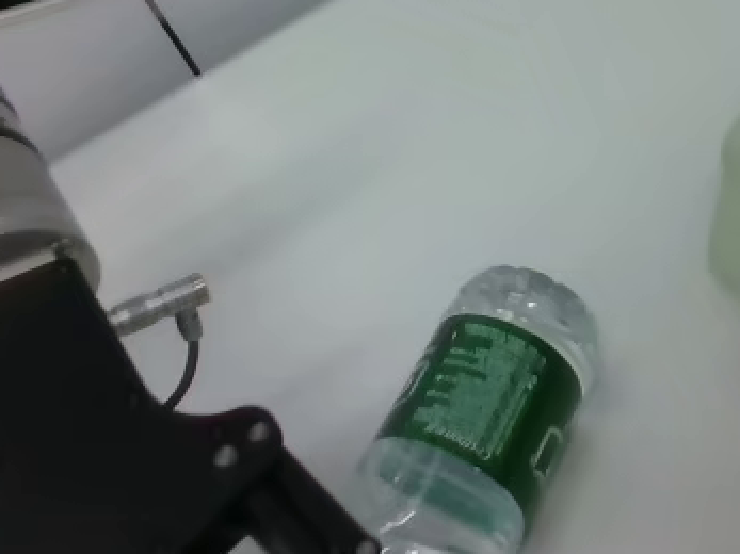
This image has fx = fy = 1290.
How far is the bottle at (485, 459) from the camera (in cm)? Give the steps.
Physical size ≈ 5.7 cm
Edge pixels: (388, 416), (544, 485)
Size in the image = √((544 - 388)² + (485 - 416)²) = 171 px
Distance = focal length · physical size / size in the image = 1290 · 5.7 / 171 = 43.0 cm
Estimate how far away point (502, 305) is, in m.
0.461
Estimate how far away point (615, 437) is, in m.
0.471
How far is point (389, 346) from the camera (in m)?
0.554
